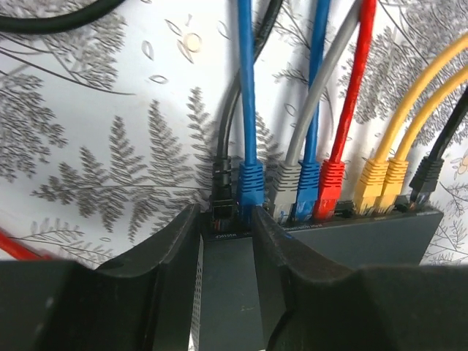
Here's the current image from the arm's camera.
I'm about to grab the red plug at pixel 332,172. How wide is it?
Approx. 1.3cm.
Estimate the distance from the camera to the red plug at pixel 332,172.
Approx. 15.6cm.
